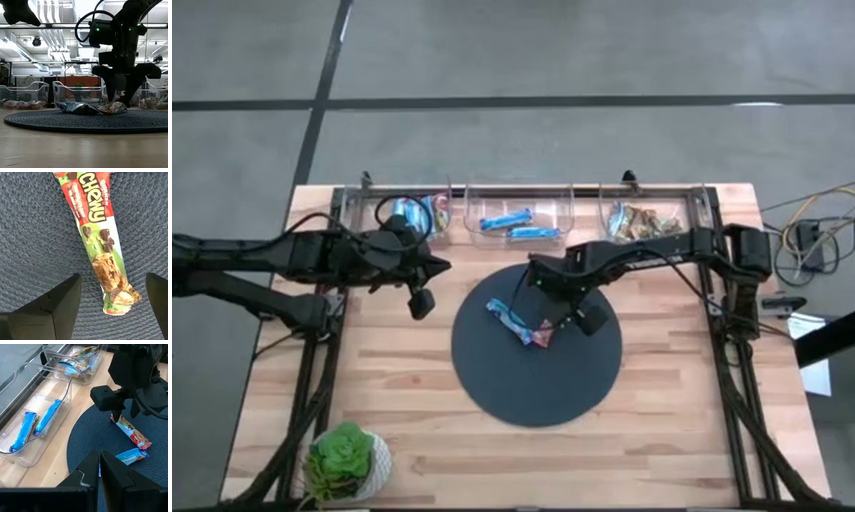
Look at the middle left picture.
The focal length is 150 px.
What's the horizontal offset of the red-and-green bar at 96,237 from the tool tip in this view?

left: 1.5 centimeters

